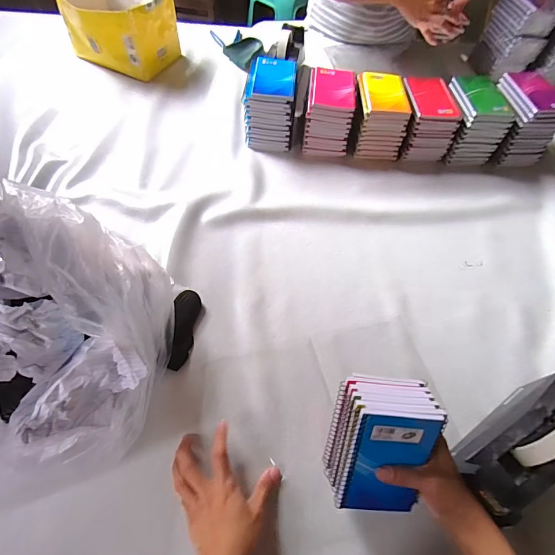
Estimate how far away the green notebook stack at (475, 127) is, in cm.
76.6
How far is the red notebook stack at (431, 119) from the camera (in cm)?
75.7
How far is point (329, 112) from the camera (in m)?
0.70
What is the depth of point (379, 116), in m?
0.70
